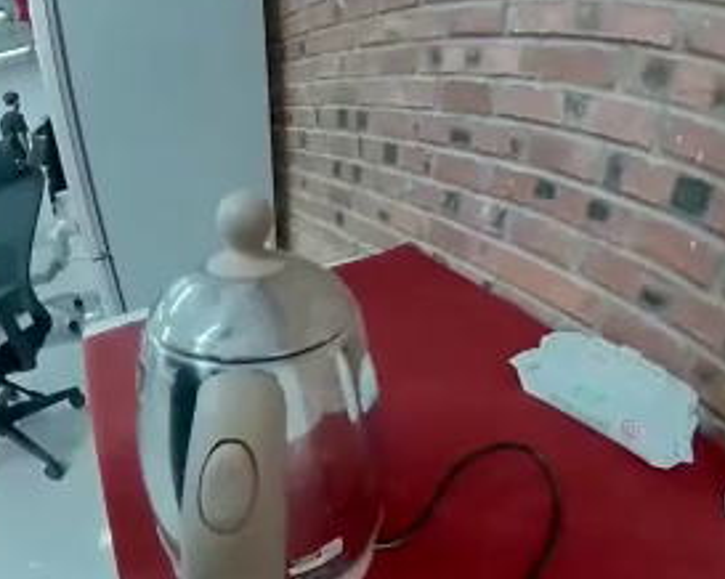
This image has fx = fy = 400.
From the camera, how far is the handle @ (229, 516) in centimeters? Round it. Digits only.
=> 9
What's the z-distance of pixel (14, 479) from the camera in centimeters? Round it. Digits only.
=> 92
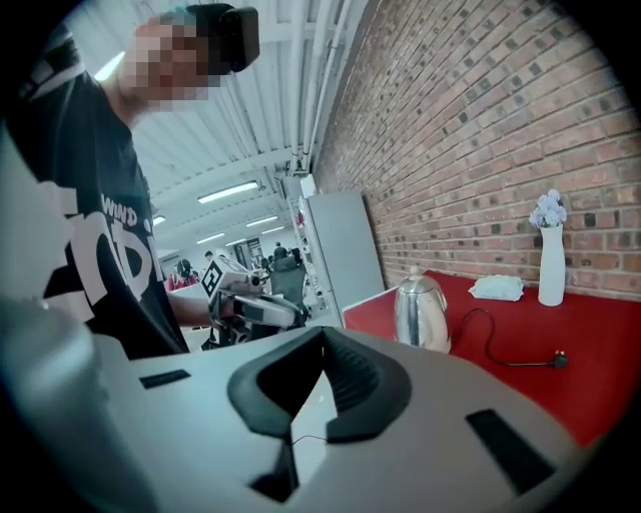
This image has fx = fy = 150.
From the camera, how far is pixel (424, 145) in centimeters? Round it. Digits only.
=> 61
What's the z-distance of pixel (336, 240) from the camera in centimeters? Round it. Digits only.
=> 131
